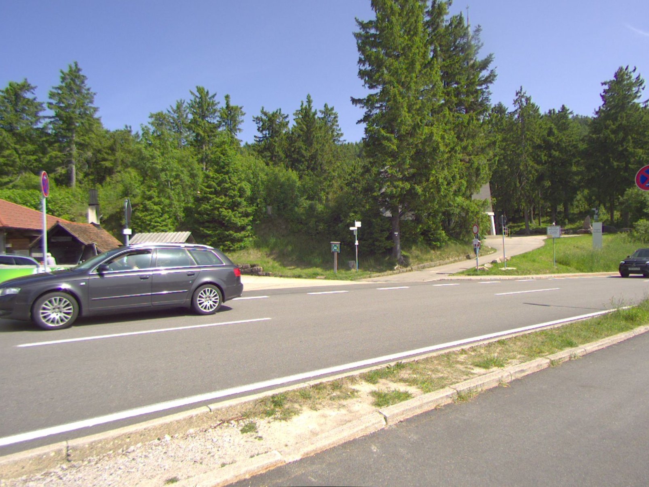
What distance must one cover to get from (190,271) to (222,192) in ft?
76.0

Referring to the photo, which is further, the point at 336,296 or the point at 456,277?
the point at 456,277

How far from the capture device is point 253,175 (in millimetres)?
33577

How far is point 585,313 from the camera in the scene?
841 centimetres

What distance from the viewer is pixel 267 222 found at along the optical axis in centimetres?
3109

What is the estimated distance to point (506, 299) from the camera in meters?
10.6

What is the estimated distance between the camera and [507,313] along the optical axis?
844cm

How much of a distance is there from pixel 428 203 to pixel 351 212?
21.9ft

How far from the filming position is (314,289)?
1282cm

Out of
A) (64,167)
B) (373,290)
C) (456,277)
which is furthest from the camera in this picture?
(64,167)

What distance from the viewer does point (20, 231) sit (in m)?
25.3

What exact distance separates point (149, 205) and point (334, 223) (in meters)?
13.7

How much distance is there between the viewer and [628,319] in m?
7.52

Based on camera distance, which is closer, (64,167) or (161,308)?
(161,308)

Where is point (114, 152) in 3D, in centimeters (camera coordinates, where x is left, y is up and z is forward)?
(3261, 1356, 6234)

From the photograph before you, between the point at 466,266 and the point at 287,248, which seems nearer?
the point at 466,266

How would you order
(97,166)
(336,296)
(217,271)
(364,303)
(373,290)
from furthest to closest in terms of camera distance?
(97,166)
(373,290)
(336,296)
(364,303)
(217,271)

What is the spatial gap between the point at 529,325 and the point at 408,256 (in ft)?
69.7

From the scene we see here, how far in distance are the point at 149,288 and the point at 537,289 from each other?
11.9 metres

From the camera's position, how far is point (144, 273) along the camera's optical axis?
7.68 meters

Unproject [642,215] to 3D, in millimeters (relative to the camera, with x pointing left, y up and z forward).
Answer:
(-33611, 2807, 42022)

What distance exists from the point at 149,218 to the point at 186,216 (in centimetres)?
259

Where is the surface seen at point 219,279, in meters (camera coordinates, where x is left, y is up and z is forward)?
(2.24, -0.74, 8.50)
